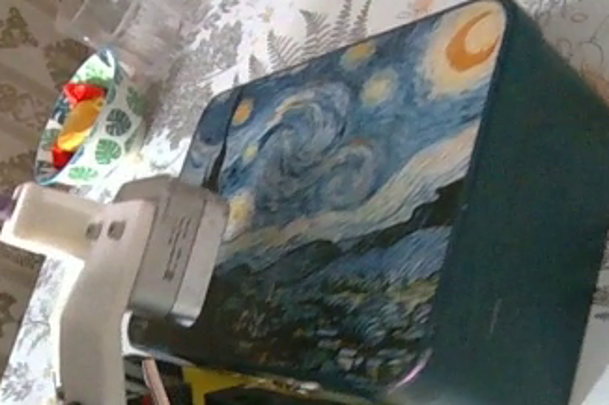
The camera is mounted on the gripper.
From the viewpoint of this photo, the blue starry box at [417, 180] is 22 centimeters away.
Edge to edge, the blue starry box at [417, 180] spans 13 centimeters.
